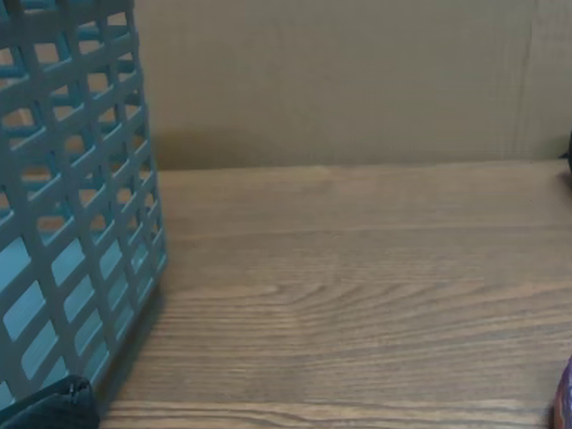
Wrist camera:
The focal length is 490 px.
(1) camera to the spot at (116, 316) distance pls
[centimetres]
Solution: 30.6 centimeters, roughly.
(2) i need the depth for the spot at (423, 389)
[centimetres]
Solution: I'd estimate 29.4 centimeters.
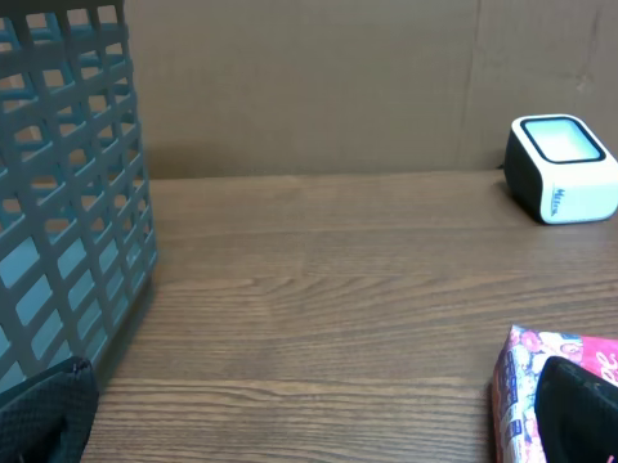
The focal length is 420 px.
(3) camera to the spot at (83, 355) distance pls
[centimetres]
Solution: 25.4 centimeters, roughly.
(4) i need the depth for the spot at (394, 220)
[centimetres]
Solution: I'd estimate 49.6 centimeters.
